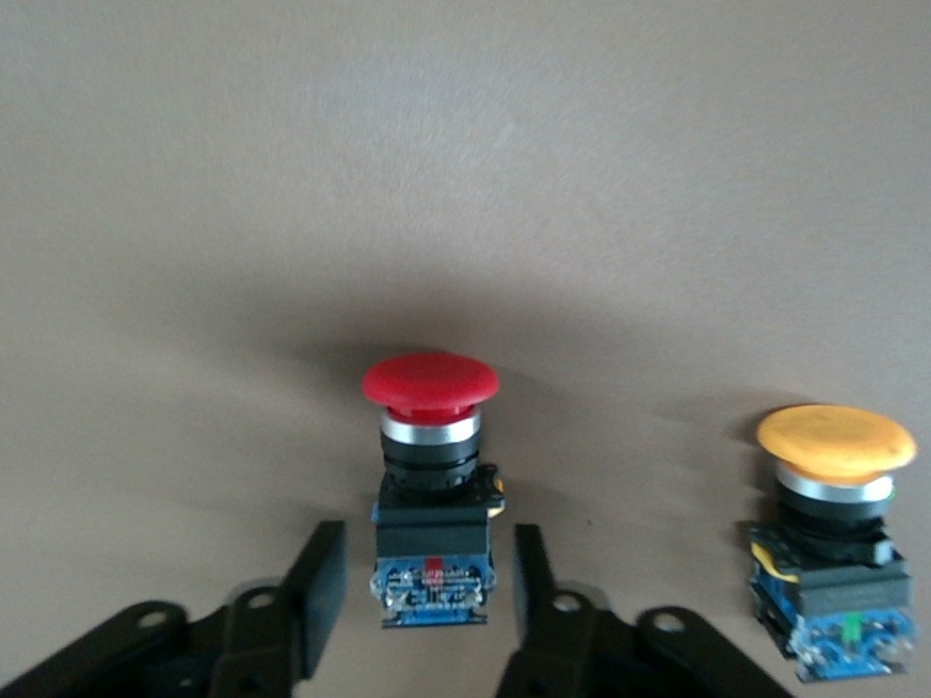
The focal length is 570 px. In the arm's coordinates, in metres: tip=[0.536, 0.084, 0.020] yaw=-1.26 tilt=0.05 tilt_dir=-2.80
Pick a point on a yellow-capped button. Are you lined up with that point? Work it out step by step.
Yellow-capped button: at (838, 444)
Where the gripper would land: (432, 556)
Error right in the picture ≈ 0.118 m
Error up in the picture ≈ 0.030 m
Picture right, in the arm's axes = (cos(yaw), sin(yaw)) = (cos(-1.26), sin(-1.26)) = (0.306, -0.952)
Picture up, in the arm's axes = (-sin(yaw), cos(yaw)) = (0.952, 0.306)
Move = error right × picture right + error up × picture up = 0.118 × (0.306, -0.952) + 0.030 × (0.952, 0.306) = (0.065, -0.103) m
New position = tip + move = (0.536, 0.084) + (0.065, -0.103) = (0.601, -0.019) m
Length of the move = √(0.065² + (-0.103)²) = 0.122 m
Lined up (within 0.02 m)? 0.122 ≥ 0.02, so no
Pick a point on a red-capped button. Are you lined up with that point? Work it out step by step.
Red-capped button: at (428, 388)
Where the gripper would land: (432, 556)
Error right in the picture ≈ 0.000 m
Error up in the picture ≈ 0.050 m
Picture right, in the arm's axes = (cos(yaw), sin(yaw)) = (cos(-1.26), sin(-1.26)) = (0.306, -0.952)
Picture up, in the arm's axes = (-sin(yaw), cos(yaw)) = (0.952, 0.306)
Move = error right × picture right + error up × picture up = 0.000 × (0.306, -0.952) + 0.050 × (0.952, 0.306) = (0.048, 0.015) m
New position = tip + move = (0.536, 0.084) + (0.048, 0.015) = (0.584, 0.099) m
Length of the move = √(0.048² + 0.015²) = 0.050 m
Lined up (within 0.02 m)? 0.050 ≥ 0.02, so no
